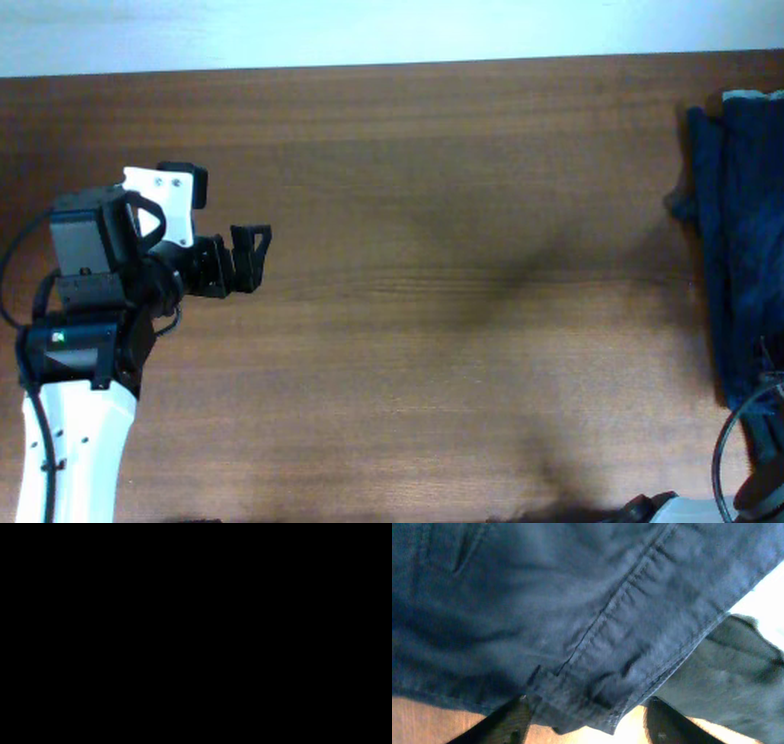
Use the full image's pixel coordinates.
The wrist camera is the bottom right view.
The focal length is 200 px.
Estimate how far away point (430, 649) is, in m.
0.101
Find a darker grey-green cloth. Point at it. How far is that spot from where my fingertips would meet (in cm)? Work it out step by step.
Where the fingertips would meet: at (585, 706), depth ≈ 9.5 cm
Darker grey-green cloth: at (735, 664), depth ≈ 10.5 cm
Forward = object depth − fingertip depth = 10.5 − 9.5 = 1.0 cm
Right of the fingertips ≈ 8.0 cm
Down from the fingertips ≈ -1.8 cm
Distance = √(forward² + right² + down²) = √(1.0² + 8.0² + (-1.8)²) = 8.3 cm
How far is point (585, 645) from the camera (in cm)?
9.6
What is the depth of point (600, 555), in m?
0.079
